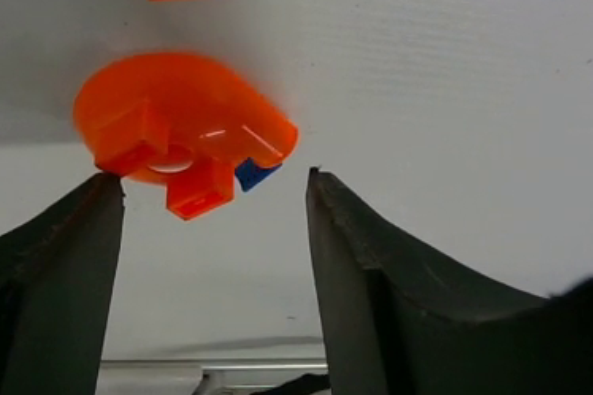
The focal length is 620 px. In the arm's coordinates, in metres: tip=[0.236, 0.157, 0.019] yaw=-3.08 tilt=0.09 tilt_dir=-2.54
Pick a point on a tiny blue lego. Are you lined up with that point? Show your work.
Tiny blue lego: at (251, 173)
Where the gripper would land: (212, 184)
Error right in the image ≈ 0.010 m
Error up in the image ≈ -0.004 m
Image right, in the arm's axes = (cos(yaw), sin(yaw)) = (cos(-3.08), sin(-3.08)) = (-0.998, -0.062)
Image up, in the arm's axes = (-sin(yaw), cos(yaw)) = (0.062, -0.998)
Move = error right × image right + error up × image up = 0.010 × (-0.998, -0.062) + (-0.004) × (0.062, -0.998) = (-0.010, 0.003) m
Goal = tip + move = (0.236, 0.157) + (-0.010, 0.003) = (0.226, 0.160) m
Distance to move = √((-0.010)² + 0.003²) = 0.010 m
Lined up (within 0.02 m)? 0.010 < 0.02, so yes
